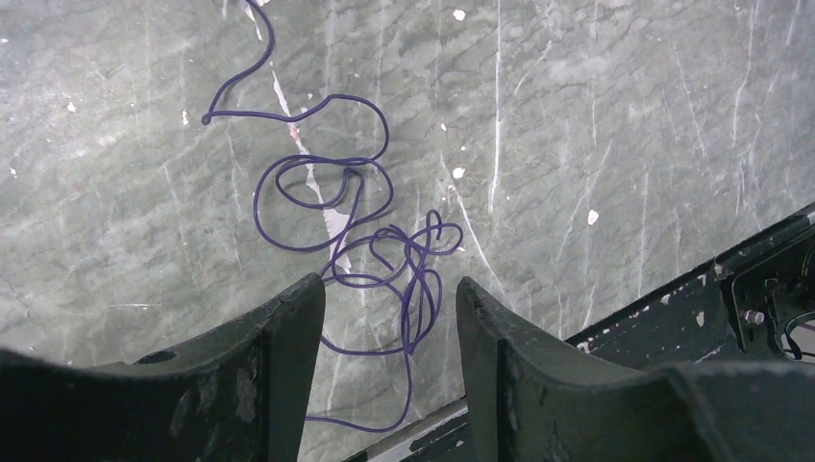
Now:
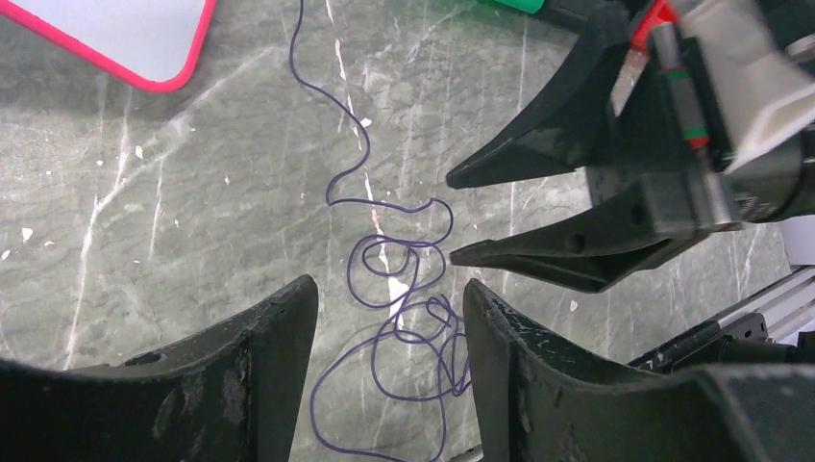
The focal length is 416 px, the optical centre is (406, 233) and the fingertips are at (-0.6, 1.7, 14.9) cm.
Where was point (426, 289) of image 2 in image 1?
[377, 218]
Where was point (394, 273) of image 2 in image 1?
[330, 203]
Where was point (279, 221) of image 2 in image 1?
[158, 154]
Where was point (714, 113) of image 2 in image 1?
out of view
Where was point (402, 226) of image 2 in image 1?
[334, 139]
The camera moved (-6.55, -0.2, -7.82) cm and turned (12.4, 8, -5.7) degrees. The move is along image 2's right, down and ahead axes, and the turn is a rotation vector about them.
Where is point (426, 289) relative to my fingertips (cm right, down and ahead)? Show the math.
Match in image 1: (377, 218)
Lens distortion: small
Corrected for the turn = (377, 218) rotated by (-12.4, -8, 5.7) degrees = (314, 304)
Parallax in x = 314 - 426 = -112 px
Pixels from centre = 314 - 406 = -92 px
Depth = (focal length * move right - pixels from centre * move ahead) / parallax = (416 * (-6.55) - (-92) * (-7.82)) / (-112) = (-2724.8 - 719.44) / (-112) = -3444.24 / (-112) = 30.8 cm
Right of the camera = (x - centre x) * depth / focal length = (426 - 406) * 30.8 / 416 = 1.5 cm
Down from the camera = (y - centre y) * depth / focal length = (289 - 233) * 30.8 / 416 = 4.1 cm
Offset = (right, down, depth) - fingertips = (1.5, 4.1, 30.8) - (-0.6, 1.7, 14.9) = (2.1, 2.4, 15.9) cm
Between the fingers? no
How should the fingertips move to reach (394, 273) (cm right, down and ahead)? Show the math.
Match in image 1: (330, 203)
Lens distortion: small
Corrected for the turn = (330, 203) rotated by (-12.4, -8, 5.7) degrees = (266, 283)
Parallax in x = 266 - 394 = -128 px
Pixels from centre = 266 - 406 = -140 px
Depth = (focal length * move right - pixels from centre * move ahead) / parallax = (416 * (-6.55) - (-140) * (-7.82)) / (-128) = (-2724.8 - 1094.8) / (-128) = -3819.6 / (-128) = 29.8 cm
Right of the camera = (x - centre x) * depth / focal length = (394 - 406) * 29.8 / 416 = -0.9 cm
Down from the camera = (y - centre y) * depth / focal length = (273 - 233) * 29.8 / 416 = 2.9 cm
Offset = (right, down, depth) - fingertips = (-0.9, 2.9, 29.8) - (-0.6, 1.7, 14.9) = (-0.3, 1.2, 14.9) cm
Between the fingers? no
